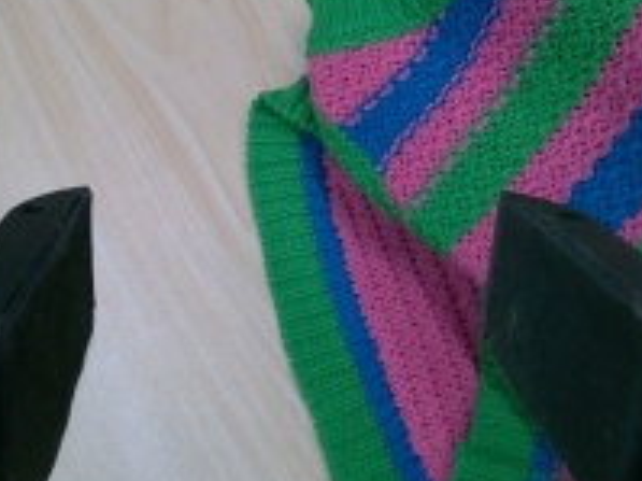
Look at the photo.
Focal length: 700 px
[request] How distant is point (x=101, y=166) from the knitted fabric at (x=537, y=72)? Measure in mm. Roughly is fine. Don't use digits.
[reply] one hundred thirty-seven millimetres
[request] Looking at this photo, what's the depth of the knitted fabric at (x=537, y=72)? Measure in mm. Roughly is fine. Don't use digits.
[reply] one hundred seventy-eight millimetres
[request] Which of these two is further from the camera: point (x=340, y=59), point (x=633, y=356)?
[reply] point (x=340, y=59)
[request] Looking at this photo, what's the depth of point (x=617, y=440)? Measure in mm. Roughly is fine. Don't use digits.
[reply] seventy-eight millimetres
[request] Of the two, point (x=17, y=276) and point (x=101, y=166), which one is farther back?
[reply] point (x=101, y=166)
